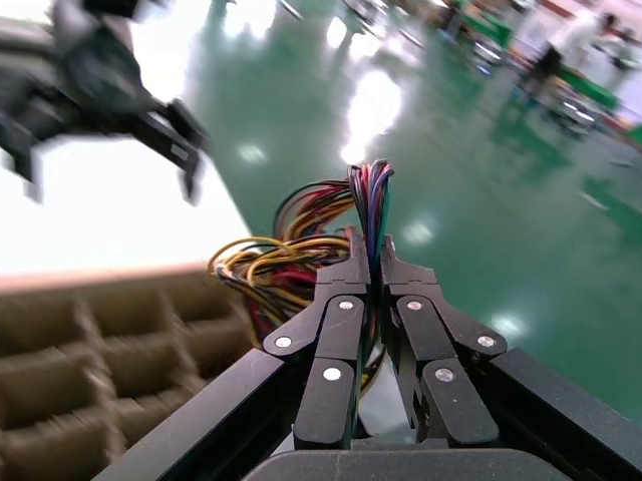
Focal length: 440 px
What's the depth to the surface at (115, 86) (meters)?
That's 0.345 m.
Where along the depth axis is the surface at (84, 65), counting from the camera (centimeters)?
33.4 cm or so.
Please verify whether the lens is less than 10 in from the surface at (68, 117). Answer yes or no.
No.
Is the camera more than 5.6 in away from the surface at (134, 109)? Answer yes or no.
Yes.
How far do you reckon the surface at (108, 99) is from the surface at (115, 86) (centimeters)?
My estimate is 1.3 cm.
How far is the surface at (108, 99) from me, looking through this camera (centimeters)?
It's 34.0 cm away.
